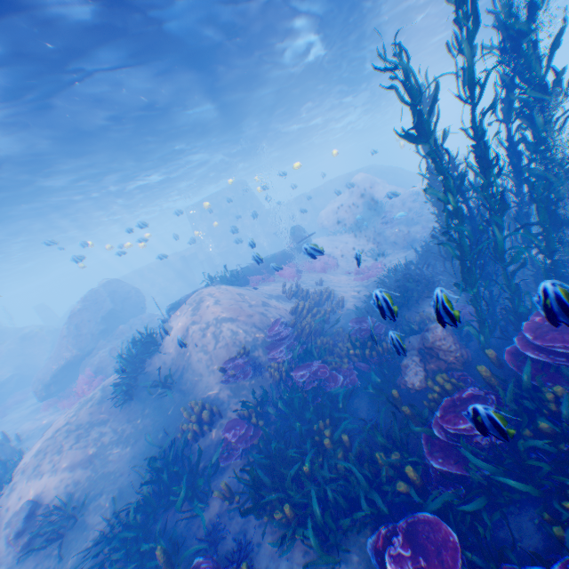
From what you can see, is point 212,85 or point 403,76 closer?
point 403,76

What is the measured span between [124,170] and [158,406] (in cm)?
1829

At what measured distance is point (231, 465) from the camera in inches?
303

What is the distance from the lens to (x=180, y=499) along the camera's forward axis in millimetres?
6477

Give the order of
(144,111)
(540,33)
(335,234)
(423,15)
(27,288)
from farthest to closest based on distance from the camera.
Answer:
(27,288) > (540,33) > (335,234) > (423,15) > (144,111)

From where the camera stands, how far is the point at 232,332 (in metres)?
10.8

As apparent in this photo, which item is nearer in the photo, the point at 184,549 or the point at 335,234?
the point at 184,549

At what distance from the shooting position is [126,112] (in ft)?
44.6

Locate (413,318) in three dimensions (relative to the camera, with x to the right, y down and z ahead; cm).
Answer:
(505, 134, 1110)

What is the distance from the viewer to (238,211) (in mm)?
37188

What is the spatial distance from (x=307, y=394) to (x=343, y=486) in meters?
3.05

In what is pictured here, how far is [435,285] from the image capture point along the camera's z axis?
12.0 m

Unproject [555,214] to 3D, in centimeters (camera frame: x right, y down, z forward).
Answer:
(618, -159, 650)

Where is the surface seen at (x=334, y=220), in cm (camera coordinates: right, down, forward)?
(496, -628, 2811)

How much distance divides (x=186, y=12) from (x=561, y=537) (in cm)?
1486

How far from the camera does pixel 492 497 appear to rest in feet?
15.0

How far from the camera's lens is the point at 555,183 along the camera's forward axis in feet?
18.9

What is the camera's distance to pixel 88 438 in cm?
939

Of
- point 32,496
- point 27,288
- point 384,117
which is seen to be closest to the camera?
point 32,496

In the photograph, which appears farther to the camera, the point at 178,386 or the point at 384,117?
the point at 384,117

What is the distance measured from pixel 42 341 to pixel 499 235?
34776mm

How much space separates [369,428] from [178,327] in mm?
8159

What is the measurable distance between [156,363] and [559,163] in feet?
44.2
